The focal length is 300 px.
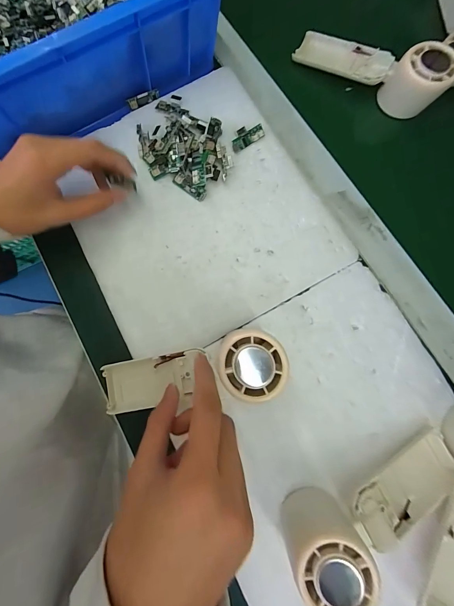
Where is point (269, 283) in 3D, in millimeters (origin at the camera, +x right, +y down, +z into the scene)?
(39, -27, 314)

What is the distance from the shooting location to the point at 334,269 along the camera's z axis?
324mm

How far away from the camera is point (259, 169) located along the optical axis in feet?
1.040

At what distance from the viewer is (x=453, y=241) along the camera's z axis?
45.1 centimetres

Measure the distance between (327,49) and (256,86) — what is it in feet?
0.310

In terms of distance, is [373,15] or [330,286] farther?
[373,15]

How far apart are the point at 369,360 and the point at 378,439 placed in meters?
0.066

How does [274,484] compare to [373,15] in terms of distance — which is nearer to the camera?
[274,484]

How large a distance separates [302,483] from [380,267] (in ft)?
0.709

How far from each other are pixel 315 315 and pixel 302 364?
49 mm

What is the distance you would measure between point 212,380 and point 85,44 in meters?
0.293

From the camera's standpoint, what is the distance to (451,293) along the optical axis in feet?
1.540

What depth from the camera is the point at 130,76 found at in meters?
0.289

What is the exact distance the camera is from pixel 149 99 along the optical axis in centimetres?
29.8

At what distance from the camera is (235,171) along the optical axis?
0.312 meters

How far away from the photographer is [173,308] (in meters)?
0.303

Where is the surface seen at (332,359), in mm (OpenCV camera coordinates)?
(95, 45, 320)

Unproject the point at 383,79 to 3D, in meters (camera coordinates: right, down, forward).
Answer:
(0.173, -0.255, 0.322)

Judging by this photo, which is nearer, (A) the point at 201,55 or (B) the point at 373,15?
(A) the point at 201,55

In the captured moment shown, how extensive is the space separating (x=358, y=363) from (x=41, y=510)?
29.3 cm

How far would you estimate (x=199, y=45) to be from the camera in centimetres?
28.1
